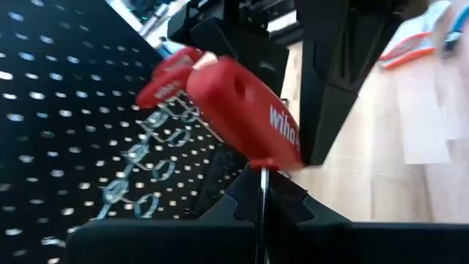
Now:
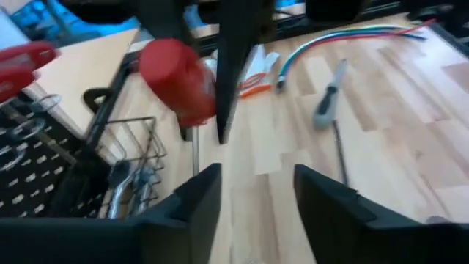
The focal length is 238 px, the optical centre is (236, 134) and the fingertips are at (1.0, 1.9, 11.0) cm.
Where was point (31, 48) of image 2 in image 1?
[189, 50]
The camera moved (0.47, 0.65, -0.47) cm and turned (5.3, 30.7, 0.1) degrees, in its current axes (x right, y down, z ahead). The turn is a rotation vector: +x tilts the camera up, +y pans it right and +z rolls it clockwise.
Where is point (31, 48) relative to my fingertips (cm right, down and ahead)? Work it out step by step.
Match in image 1: (189, 50)
Lens distortion: small
Corrected for the turn = (189, 50) rotated by (-5.3, -30.7, -0.1) degrees = (27, 53)
Shift in y = 53 − 48 = 5 px, too small to triangulate
Depth ≈ 22.9 cm
Right of the camera ≈ -20.0 cm
Down from the camera ≈ -8.4 cm
From the fingertips = (right, down, depth) − fingertips = (-20.0, -8.4, 22.9) − (1.0, 1.9, 11.0) = (-21.0, -10.3, 11.9) cm
Would closing now pinch that exact spot? no
